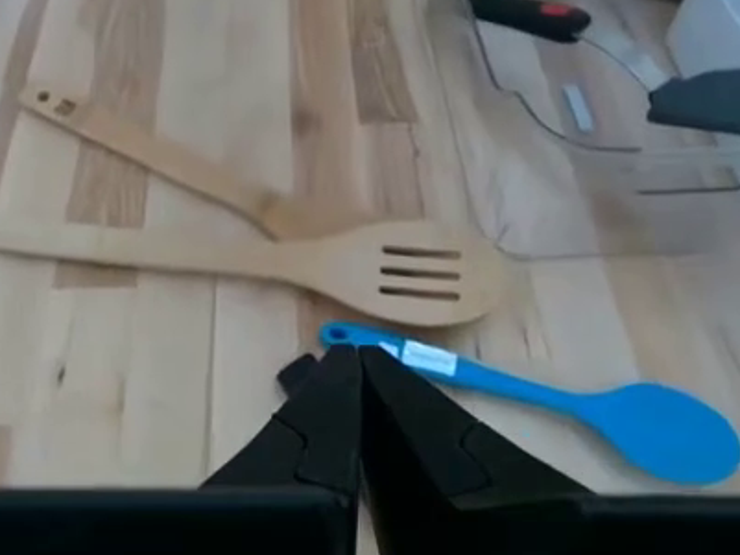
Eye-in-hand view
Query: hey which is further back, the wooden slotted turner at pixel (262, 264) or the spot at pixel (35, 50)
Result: the spot at pixel (35, 50)
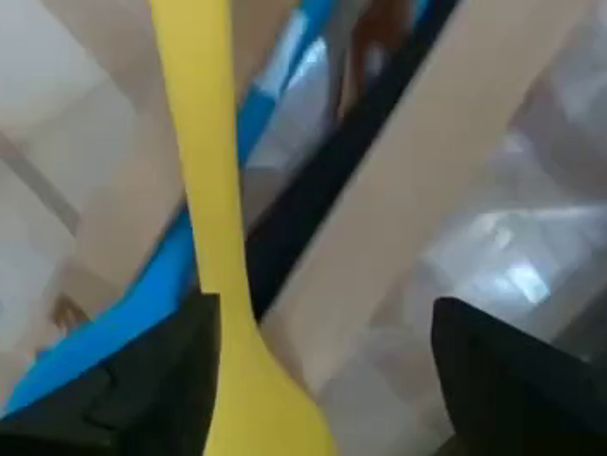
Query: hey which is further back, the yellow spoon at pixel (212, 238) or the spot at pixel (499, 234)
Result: the spot at pixel (499, 234)
